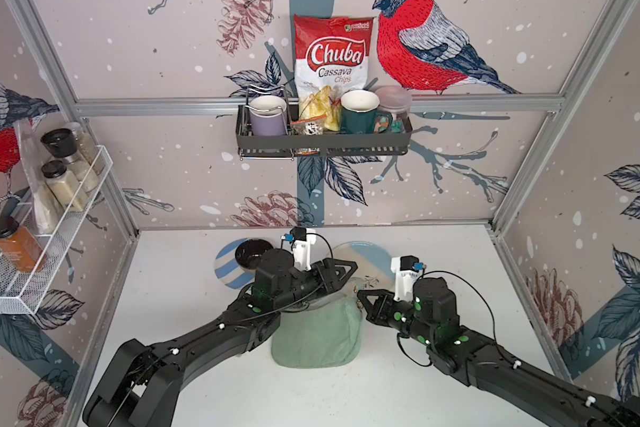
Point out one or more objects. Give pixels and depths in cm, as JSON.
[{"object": "green mug", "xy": [361, 111], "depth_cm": 81.3}, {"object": "pink lidded jar", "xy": [395, 101], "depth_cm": 86.0}]
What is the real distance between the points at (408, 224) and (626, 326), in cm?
62.3
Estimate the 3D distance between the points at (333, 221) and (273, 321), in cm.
67.3
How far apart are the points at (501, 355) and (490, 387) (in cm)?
5.1
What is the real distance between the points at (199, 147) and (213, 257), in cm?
31.6
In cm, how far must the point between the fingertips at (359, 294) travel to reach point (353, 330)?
8.4
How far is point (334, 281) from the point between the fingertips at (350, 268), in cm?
8.7
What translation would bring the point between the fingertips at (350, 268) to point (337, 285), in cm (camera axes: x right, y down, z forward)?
-3.6, 3.1, -7.4
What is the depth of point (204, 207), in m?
1.229
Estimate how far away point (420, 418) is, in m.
0.854
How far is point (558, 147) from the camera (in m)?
1.015
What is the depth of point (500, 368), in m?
0.556
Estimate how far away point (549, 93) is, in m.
0.949
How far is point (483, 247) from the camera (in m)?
1.197
